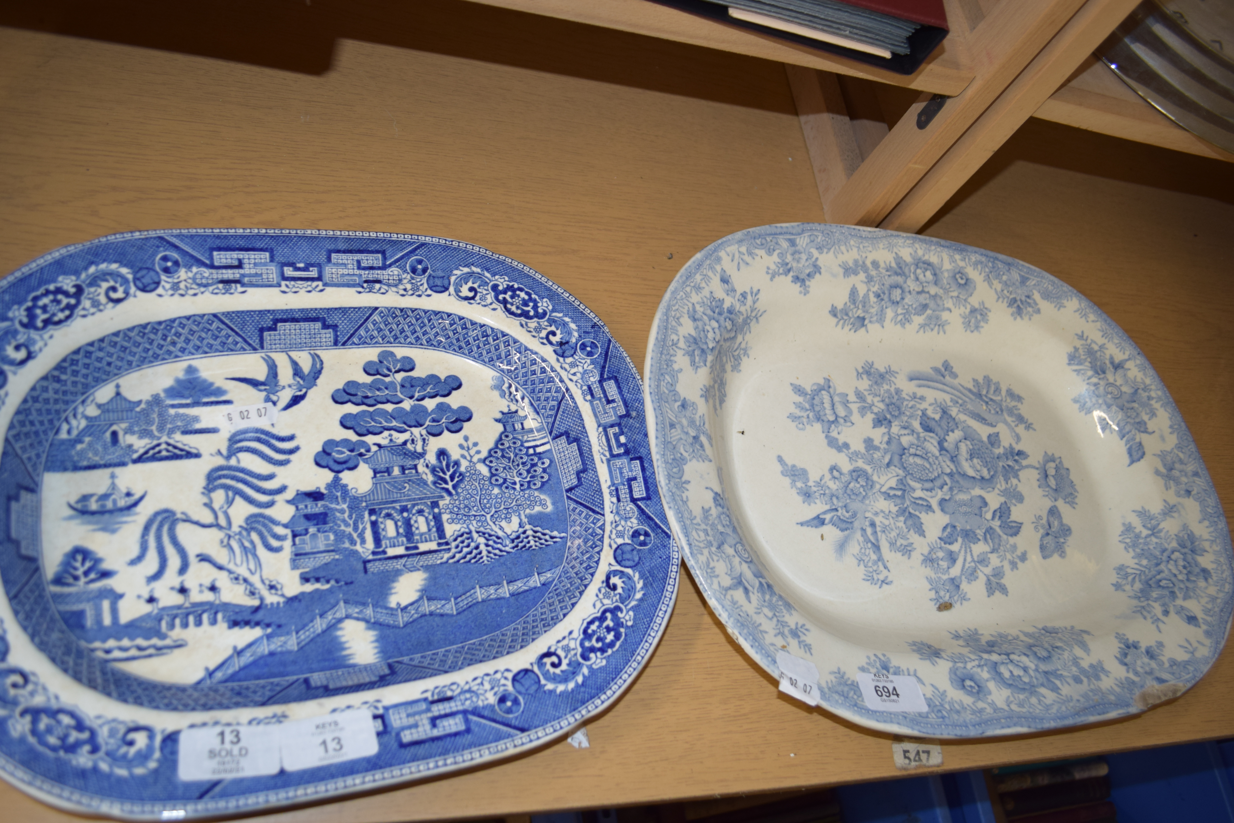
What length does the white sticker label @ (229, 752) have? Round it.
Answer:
Approx. 0.06m
